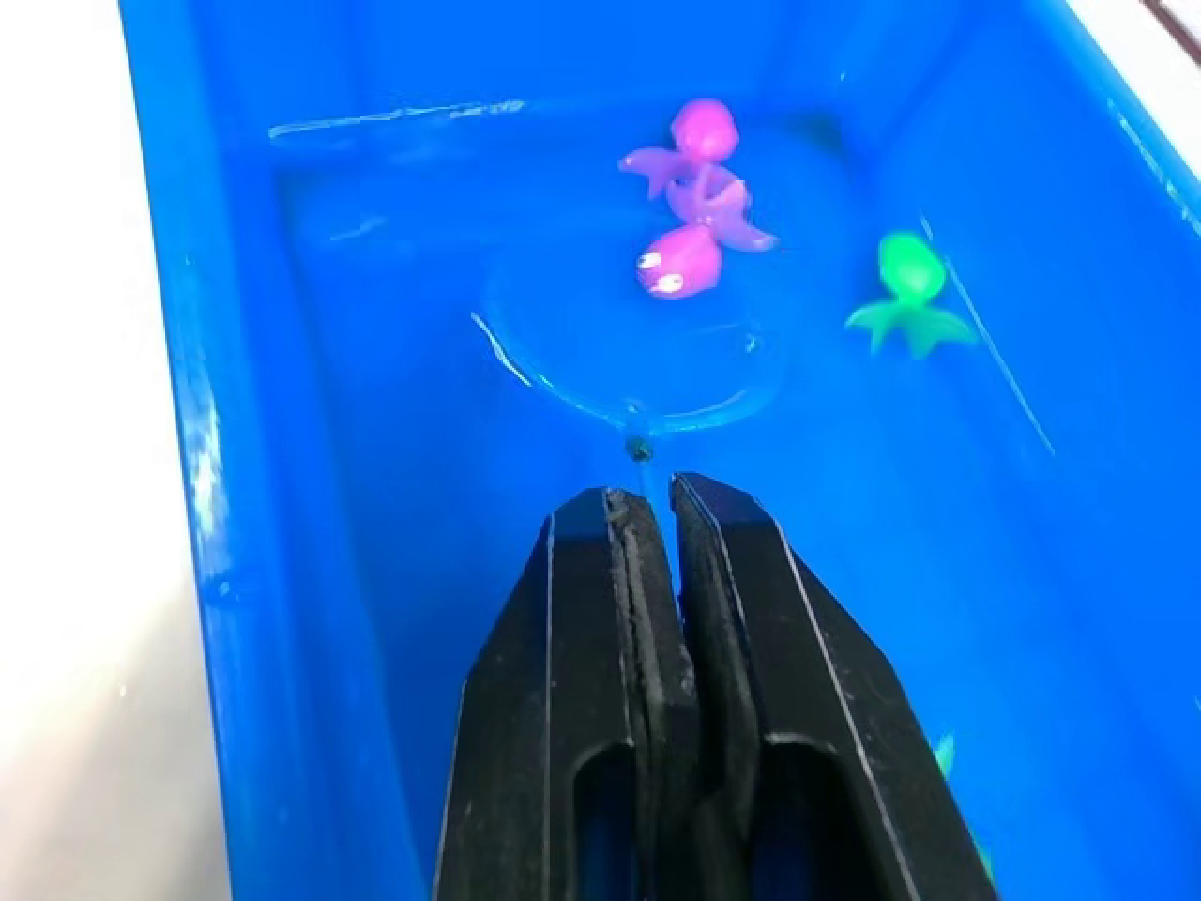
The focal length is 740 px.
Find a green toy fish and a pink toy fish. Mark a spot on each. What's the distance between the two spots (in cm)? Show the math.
Green toy fish: pixel (911, 267), depth ≈ 18.8 cm
Pink toy fish: pixel (706, 196), depth ≈ 18.8 cm
Gap across the image ≈ 5.6 cm
Depth gap = 18.8 - 18.8 = 0.0 cm
Distance = √(gap across the image² + depth gap²) = √(5.6² + 0.0²) = 5.6 cm
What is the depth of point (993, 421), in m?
0.184
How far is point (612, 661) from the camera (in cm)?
6.2
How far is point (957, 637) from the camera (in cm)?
16.4
